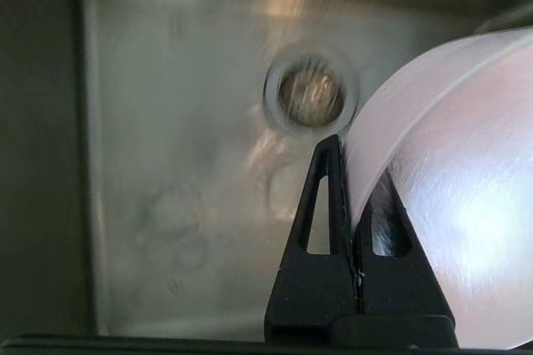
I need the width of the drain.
About 122 millimeters.

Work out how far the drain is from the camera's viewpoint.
About 443 millimeters.

